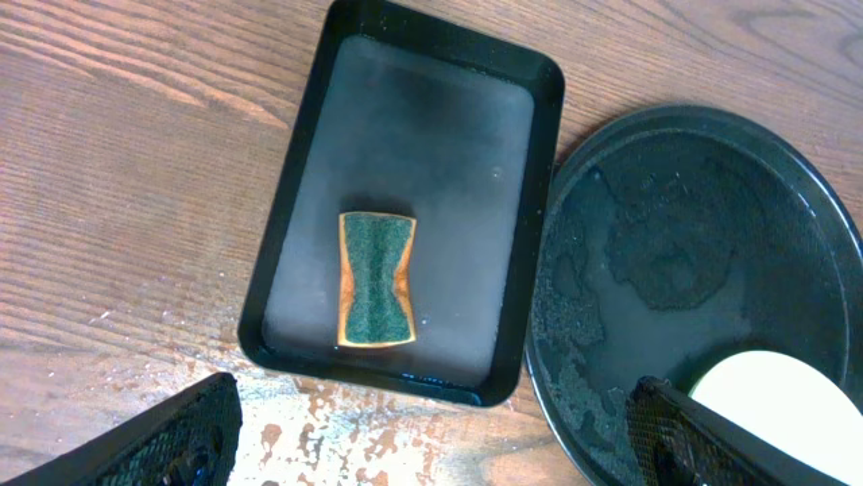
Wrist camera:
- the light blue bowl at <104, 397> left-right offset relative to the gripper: Not found
- green sponge position in the image: <375, 277>
